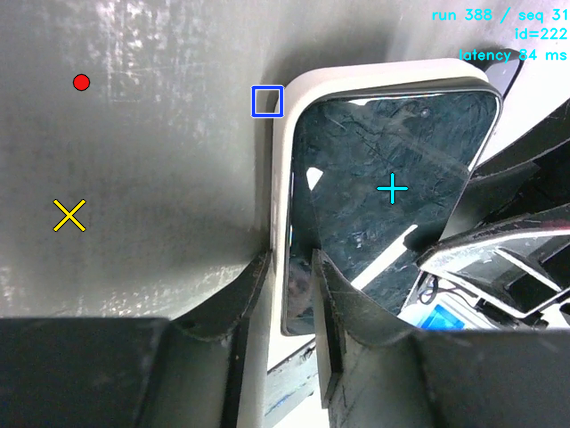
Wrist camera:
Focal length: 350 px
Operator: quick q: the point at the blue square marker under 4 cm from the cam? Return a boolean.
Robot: False
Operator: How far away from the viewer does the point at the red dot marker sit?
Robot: The point at the red dot marker is at a depth of 6.6 cm.
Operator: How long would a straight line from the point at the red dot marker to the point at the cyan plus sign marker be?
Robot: A straight line from the point at the red dot marker to the point at the cyan plus sign marker would be 10.8 cm long.
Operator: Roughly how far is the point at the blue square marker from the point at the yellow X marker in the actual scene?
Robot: The straight-line distance between the point at the blue square marker and the point at the yellow X marker is 6.0 cm.
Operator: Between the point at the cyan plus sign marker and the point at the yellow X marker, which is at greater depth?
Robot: In terms of distance to the camera, between the point at the cyan plus sign marker and the point at the yellow X marker the larger belongs to the point at the cyan plus sign marker.
